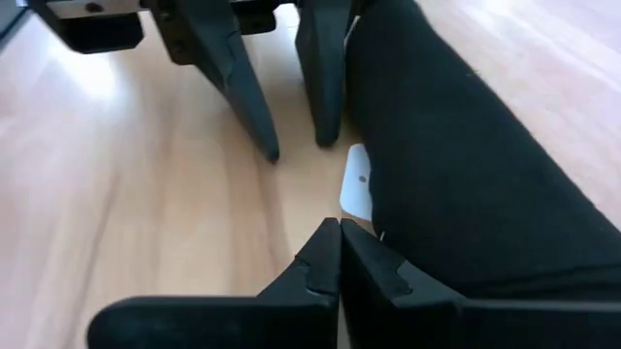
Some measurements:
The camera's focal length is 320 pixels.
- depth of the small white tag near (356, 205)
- 12.1cm
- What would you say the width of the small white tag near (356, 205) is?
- 1.0cm
